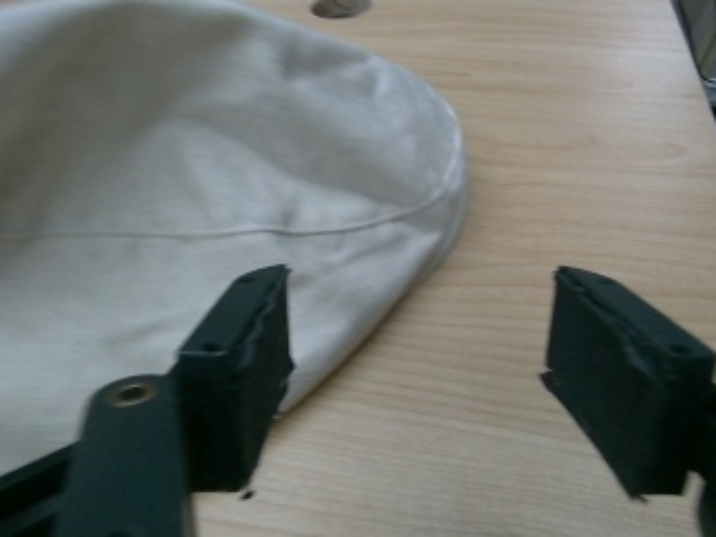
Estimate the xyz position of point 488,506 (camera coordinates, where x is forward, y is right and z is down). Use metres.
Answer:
(0.142, 0.039, 0.071)

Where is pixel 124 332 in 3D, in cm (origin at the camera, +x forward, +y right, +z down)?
(18.6, -8.8, 2.4)

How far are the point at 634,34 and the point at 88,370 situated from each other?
14.89 inches

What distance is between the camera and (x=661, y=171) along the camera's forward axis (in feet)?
0.759

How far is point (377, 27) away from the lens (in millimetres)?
359

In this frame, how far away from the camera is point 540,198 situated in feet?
0.743

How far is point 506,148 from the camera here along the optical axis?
253 millimetres

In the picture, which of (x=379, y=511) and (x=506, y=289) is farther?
(x=506, y=289)

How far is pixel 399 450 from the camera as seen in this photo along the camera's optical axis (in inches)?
6.12

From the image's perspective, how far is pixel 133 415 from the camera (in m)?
0.064

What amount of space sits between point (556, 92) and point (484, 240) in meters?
0.133

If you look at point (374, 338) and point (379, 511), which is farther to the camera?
point (374, 338)

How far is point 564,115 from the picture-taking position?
26.9 cm

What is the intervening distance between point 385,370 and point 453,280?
0.049 meters

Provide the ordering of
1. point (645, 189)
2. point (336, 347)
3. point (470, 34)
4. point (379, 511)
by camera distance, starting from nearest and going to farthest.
point (379, 511) < point (336, 347) < point (645, 189) < point (470, 34)

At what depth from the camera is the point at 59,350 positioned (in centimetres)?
18.3

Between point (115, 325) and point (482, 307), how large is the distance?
14.0 centimetres
